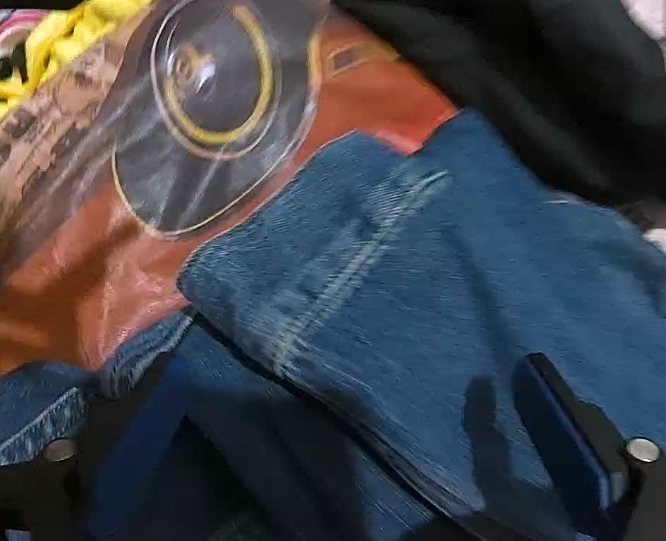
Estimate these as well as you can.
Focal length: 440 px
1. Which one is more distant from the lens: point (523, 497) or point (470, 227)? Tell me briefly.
point (470, 227)
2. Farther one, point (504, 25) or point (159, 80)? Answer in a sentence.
The more distant is point (504, 25).
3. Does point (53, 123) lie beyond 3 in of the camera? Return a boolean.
True
